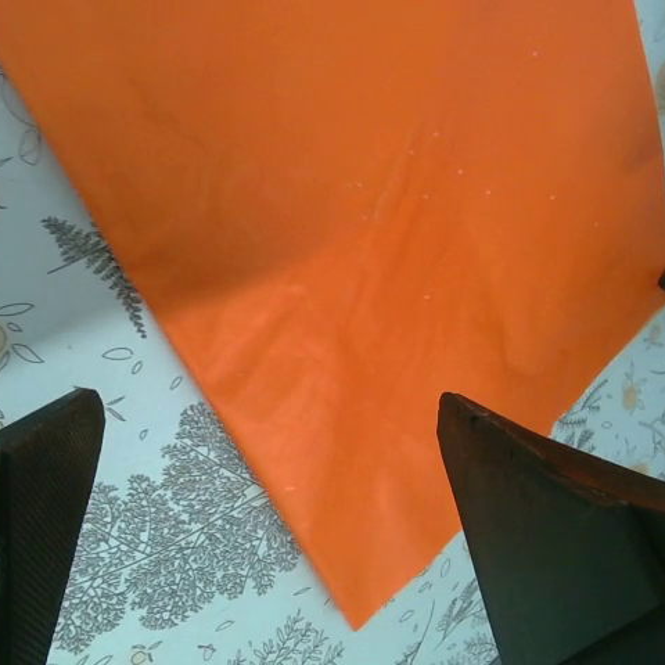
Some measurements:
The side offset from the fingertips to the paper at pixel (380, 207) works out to 2 inches to the right.
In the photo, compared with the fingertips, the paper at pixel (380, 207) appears higher.
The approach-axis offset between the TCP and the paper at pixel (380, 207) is 4 inches.
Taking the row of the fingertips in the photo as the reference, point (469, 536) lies below it.
